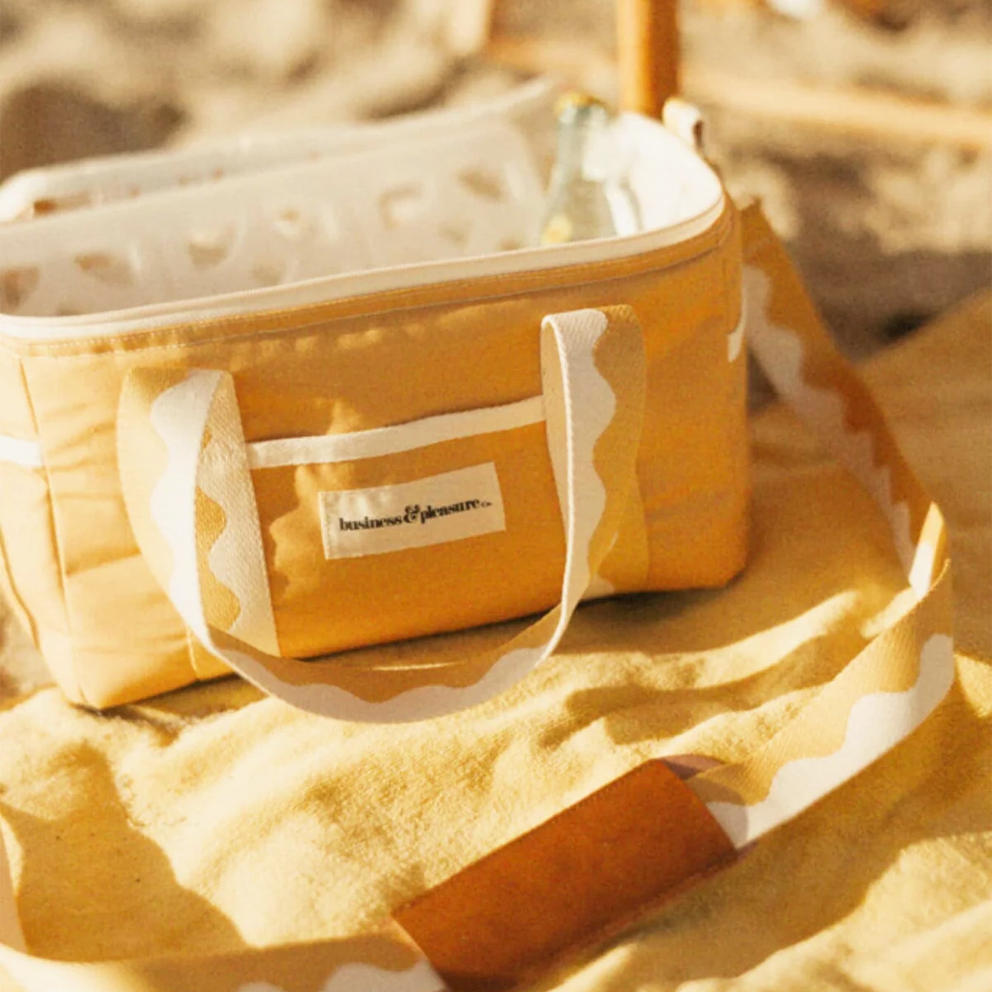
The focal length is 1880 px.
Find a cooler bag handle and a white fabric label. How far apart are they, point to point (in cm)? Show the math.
Cooler bag handle: at (229, 536), depth ~ 83.0 cm
White fabric label: at (411, 513), depth ~ 84.8 cm
Gap in the image plane ~ 8.1 cm
Depth gap = 84.8 - 83.0 = 1.8 cm
Distance = sqrt(gap in the image plane**2 + depth gap**2) = sqrt(8.1**2 + 1.8**2) = 8.3 cm
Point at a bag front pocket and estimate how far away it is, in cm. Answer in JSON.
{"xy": [409, 528], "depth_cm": 85.0}
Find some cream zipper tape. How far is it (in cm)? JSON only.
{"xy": [395, 436], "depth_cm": 83.6}
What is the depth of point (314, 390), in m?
0.823
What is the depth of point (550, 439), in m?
0.859
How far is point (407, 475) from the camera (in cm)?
84.4
